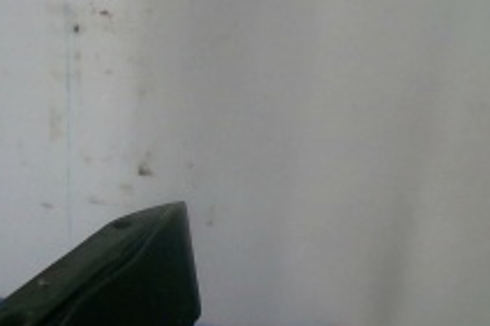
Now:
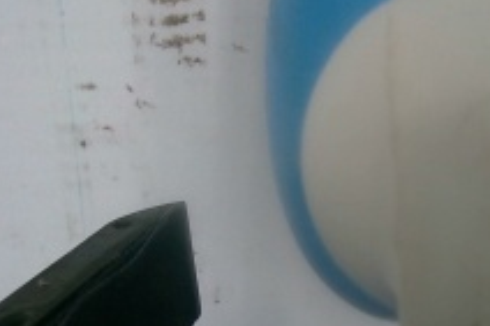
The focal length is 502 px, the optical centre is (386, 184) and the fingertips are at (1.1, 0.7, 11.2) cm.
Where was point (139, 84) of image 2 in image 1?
out of view
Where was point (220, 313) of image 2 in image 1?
[213, 236]
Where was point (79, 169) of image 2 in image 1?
[69, 58]
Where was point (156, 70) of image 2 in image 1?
out of view
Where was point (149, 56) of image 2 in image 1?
out of view
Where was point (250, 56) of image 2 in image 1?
out of view
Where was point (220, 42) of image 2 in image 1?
out of view
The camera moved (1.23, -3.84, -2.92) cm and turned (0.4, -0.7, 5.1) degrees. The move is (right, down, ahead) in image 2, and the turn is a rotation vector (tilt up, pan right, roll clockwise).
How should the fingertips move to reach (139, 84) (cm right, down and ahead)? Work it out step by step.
In image 1: out of view, so can't triangulate
Depth by eye ≈ 26.9 cm
Right of the camera = (x - centre x) · depth / focal length = (139 - 386) · 26.9 / 502 = -13.2 cm
Down from the camera = (y - centre y) · depth / focal length = (84 - 184) · 26.9 / 502 = -5.4 cm
From the fingertips = (right, down, depth) - fingertips = (-13.2, -5.4, 26.9) - (1.1, 0.7, 11.2) = (-14.3, -6.1, 15.7) cm
Would closing now pinch that exact spot? no
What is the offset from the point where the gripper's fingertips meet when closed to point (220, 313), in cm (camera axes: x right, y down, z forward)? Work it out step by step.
In image 1: (213, 236)
Lens distortion: small
Without the rotation = (213, 236) rotated by (-0.4, 0.7, -5.1) degrees = (225, 254)
Disparity in y = 254 - 313 = -59 px
Pixels from centre = 254 - 184 = 70 px
Depth = (focal length · move down - pixels from centre · move ahead) / disparity = (502 · (-3.84) - 70 · (-2.92)) / (-59) = (-1927.68 - (-204.4)) / (-59) = -1723.28 / (-59) = 29.2 cm
Right of the camera = (x - centre x) · depth / focal length = (220 - 386) · 29.2 / 502 = -9.7 cm
Down from the camera = (y - centre y) · depth / focal length = (313 - 184) · 29.2 / 502 = 7.5 cm
From the fingertips = (right, down, depth) - fingertips = (-9.7, 7.5, 29.2) - (1.1, 0.7, 11.2) = (-10.8, 6.8, 18.0) cm
Would closing now pinch that exact spot? no
